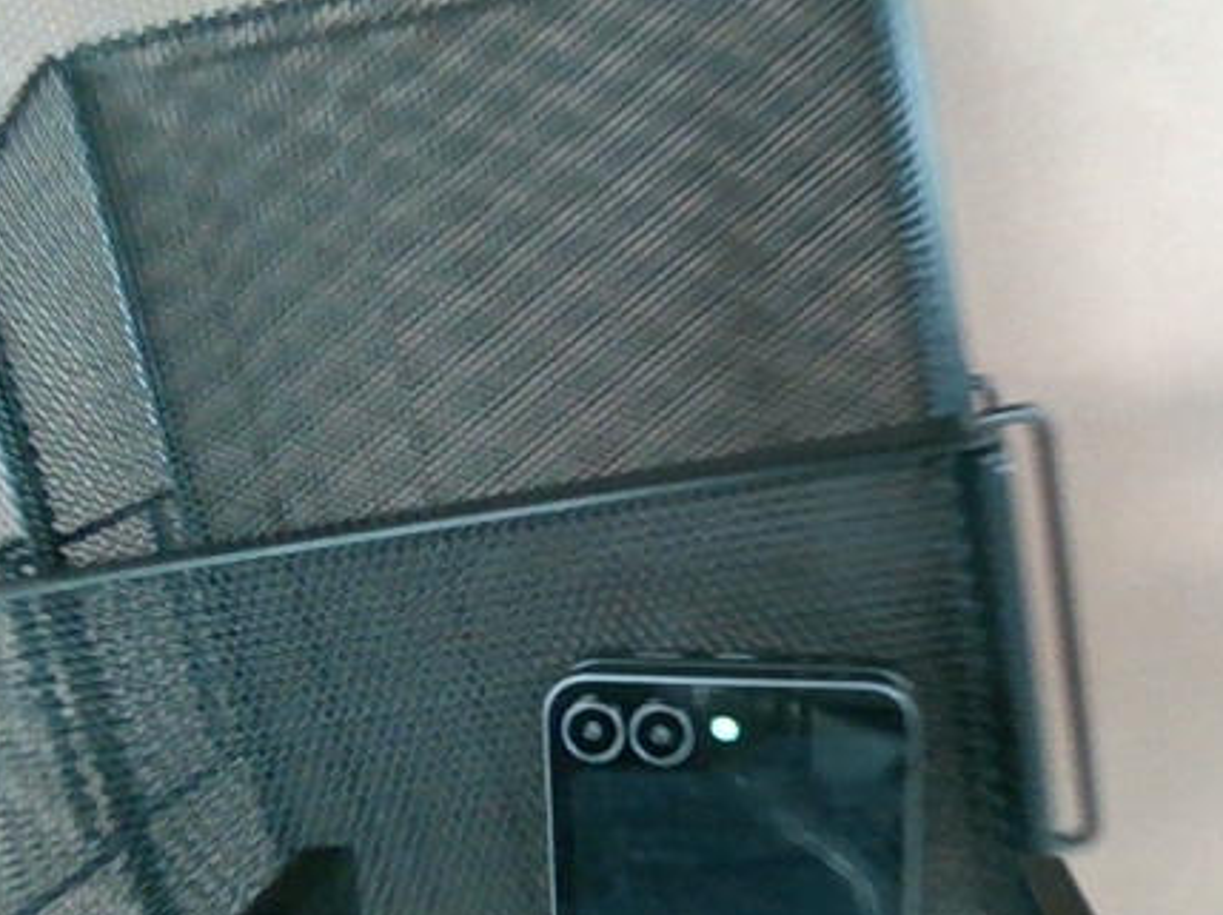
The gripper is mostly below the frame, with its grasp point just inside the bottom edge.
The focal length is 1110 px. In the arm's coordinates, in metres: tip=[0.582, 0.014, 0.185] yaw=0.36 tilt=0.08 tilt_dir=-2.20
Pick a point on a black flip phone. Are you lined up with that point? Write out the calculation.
Black flip phone: at (734, 862)
Spot straight below the gripper: (723, 751)
Error right in the picture ~ 0.002 m
Error up in the picture ~ -0.023 m
Picture right, in the arm's axes = (cos(yaw), sin(yaw)) = (cos(0.36), sin(0.36)) = (0.936, 0.352)
Picture up, in the arm's axes = (-sin(yaw), cos(yaw)) = (-0.352, 0.936)
Move = error right * picture right + error up * picture up = 0.002 * (0.936, 0.352) + (-0.023) * (-0.352, 0.936) = (0.010, -0.021) m
Goal = tip + move = (0.582, 0.014) + (0.010, -0.021) = (0.592, -0.007) m
Distance to move = sqrt(0.010**2 + (-0.021)**2) = 0.023 m
Lined up (within 0.02 m)? 0.023 >= 0.02, so no
